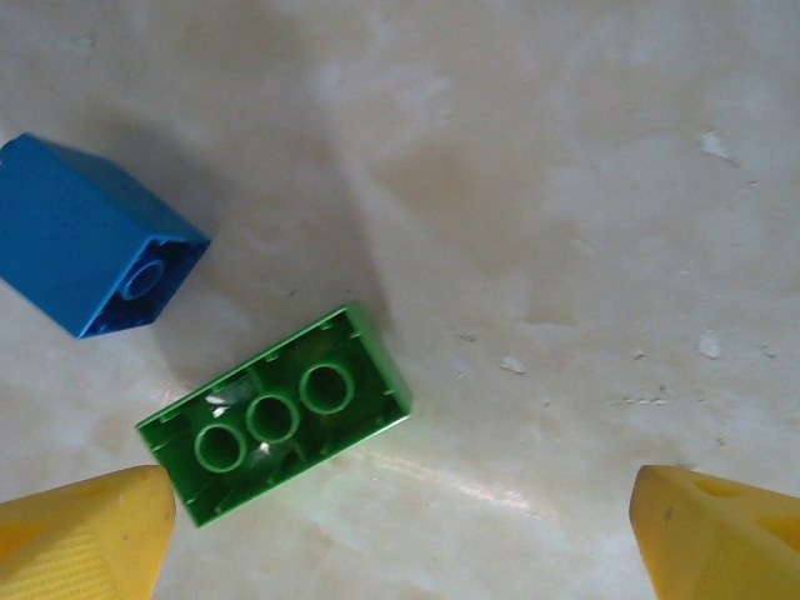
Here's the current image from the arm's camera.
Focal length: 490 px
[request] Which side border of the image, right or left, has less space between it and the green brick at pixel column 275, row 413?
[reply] Left
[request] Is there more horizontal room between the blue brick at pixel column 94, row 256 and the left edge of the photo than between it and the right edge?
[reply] No
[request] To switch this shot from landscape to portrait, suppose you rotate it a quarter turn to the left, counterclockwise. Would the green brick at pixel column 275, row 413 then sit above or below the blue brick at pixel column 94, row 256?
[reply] Above
